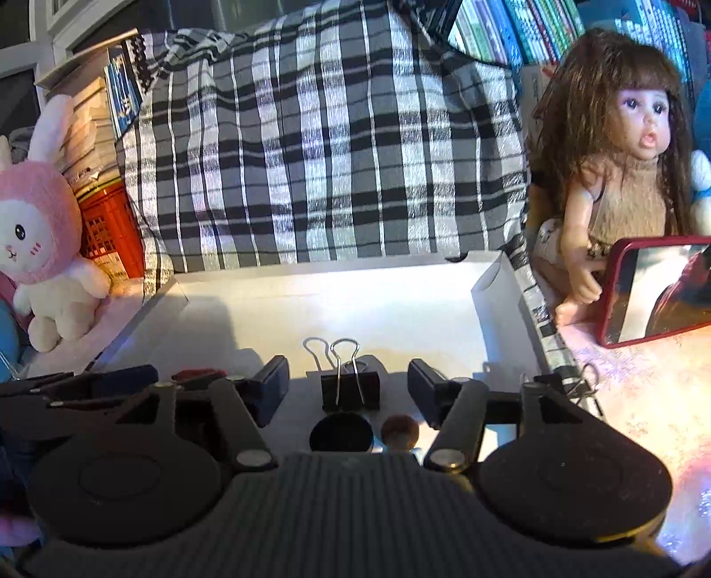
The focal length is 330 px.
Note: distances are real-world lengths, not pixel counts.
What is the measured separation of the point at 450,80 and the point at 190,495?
0.918 feet

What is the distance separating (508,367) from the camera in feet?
0.575

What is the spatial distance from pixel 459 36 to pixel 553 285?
10.76 inches

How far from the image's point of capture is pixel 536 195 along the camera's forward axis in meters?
0.273

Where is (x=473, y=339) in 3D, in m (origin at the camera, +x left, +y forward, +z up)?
(-0.081, 0.209, -0.037)

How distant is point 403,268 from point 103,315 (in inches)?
14.33

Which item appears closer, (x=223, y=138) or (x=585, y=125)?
(x=585, y=125)

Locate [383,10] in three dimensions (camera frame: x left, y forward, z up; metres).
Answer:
(-0.027, 0.207, 0.228)

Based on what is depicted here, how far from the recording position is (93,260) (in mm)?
374

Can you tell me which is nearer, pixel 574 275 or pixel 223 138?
pixel 574 275

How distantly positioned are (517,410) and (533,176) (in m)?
0.270

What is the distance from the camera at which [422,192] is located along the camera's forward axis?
250 mm

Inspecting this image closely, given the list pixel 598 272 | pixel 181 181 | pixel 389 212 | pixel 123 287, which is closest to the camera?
pixel 598 272

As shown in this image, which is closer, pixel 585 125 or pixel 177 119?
pixel 585 125

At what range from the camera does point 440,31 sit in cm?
19.3

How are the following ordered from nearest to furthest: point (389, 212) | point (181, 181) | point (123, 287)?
point (389, 212) → point (181, 181) → point (123, 287)

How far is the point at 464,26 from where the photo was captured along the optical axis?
0.858ft

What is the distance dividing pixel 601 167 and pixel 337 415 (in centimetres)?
26.4

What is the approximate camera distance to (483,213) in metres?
0.242

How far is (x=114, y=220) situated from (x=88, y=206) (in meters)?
0.044

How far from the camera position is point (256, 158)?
26.9 centimetres

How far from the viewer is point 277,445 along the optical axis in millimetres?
167

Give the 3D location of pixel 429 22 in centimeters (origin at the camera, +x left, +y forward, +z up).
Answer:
(-5.8, 18.6, 19.6)
